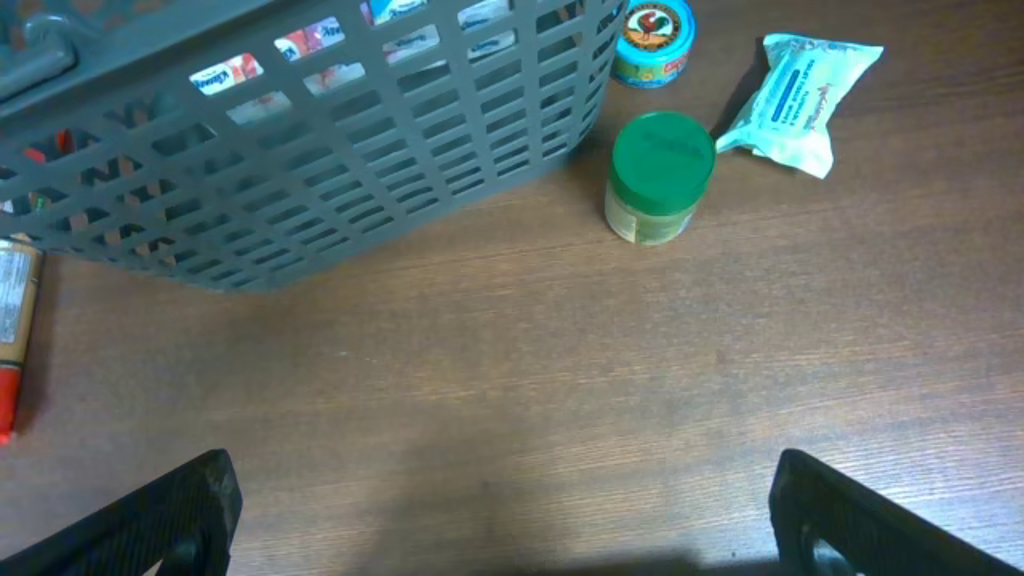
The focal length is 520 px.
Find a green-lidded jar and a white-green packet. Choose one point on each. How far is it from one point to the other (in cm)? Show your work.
Green-lidded jar: pixel (663, 154), depth ≈ 33.8 cm
White-green packet: pixel (820, 66), depth ≈ 40.0 cm
Gap in the image plane ≈ 16.5 cm
Depth gap = 40.0 - 33.8 = 6.2 cm
Distance = √(gap in the image plane² + depth gap²) = √(16.5² + 6.2²) = 17.6 cm
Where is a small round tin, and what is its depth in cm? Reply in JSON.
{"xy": [656, 40], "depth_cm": 42.5}
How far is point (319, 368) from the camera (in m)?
0.411
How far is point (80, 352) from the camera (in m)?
0.439
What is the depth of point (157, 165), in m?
0.231
